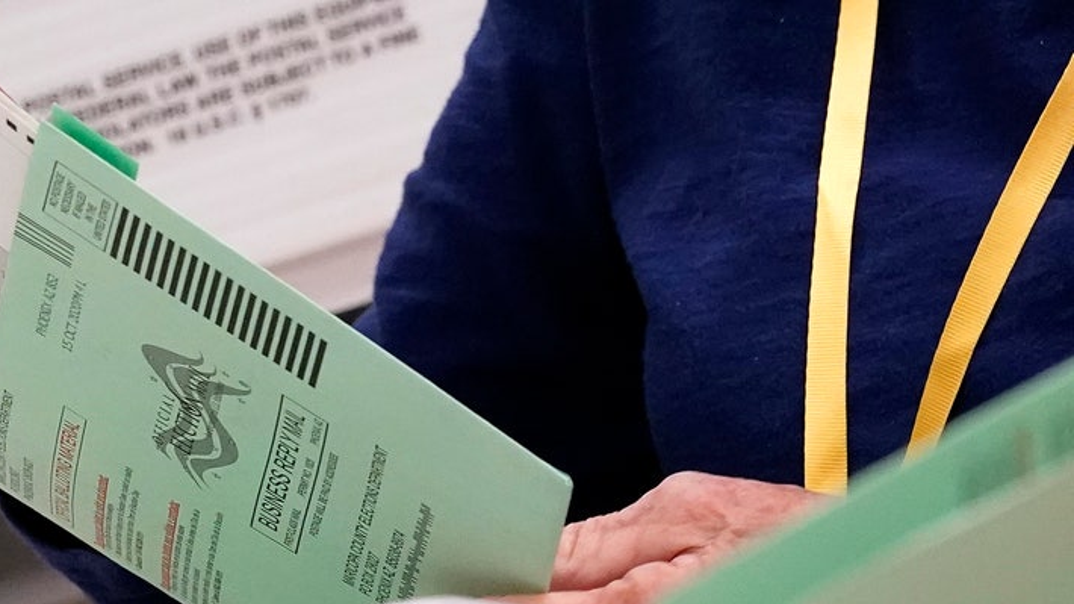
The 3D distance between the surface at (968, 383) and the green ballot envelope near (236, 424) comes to 0.250 m.
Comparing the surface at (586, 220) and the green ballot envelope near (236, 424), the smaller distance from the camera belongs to the green ballot envelope near (236, 424).
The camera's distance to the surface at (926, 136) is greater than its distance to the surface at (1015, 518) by 0.410 m.
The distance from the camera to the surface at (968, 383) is 0.842 m.
